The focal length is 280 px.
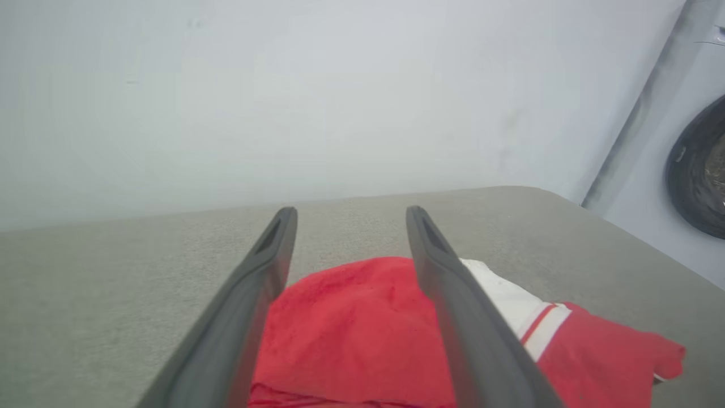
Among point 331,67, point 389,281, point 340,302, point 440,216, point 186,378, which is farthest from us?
point 331,67

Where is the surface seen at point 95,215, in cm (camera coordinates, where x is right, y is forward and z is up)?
(-49.6, 50.0, -3.8)

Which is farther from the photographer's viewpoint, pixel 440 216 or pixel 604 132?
pixel 604 132

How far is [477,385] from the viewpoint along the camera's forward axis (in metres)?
0.055

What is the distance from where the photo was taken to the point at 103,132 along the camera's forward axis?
448 mm

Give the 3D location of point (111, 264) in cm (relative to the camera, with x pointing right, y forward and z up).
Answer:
(-26.9, 29.0, -7.6)

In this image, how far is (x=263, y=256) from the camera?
0.253 feet

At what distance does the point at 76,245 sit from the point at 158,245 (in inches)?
3.81

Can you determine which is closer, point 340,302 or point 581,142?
point 340,302

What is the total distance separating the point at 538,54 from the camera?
671 millimetres

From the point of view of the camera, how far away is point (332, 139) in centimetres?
59.2

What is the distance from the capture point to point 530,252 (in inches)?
14.97

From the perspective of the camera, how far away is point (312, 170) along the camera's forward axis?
61.0cm

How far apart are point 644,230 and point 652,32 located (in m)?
0.662

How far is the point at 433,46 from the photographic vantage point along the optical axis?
1.881 feet

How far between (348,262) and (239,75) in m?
0.381

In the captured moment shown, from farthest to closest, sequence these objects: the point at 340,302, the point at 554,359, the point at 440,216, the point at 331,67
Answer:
the point at 331,67, the point at 440,216, the point at 340,302, the point at 554,359

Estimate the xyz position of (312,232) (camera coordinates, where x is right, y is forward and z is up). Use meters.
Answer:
(-0.064, 0.375, -0.050)

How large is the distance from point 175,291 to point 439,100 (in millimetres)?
606

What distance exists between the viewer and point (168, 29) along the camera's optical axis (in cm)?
41.8

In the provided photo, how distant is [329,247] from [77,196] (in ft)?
1.611

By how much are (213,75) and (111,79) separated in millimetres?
152

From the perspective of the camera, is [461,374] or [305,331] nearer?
[461,374]
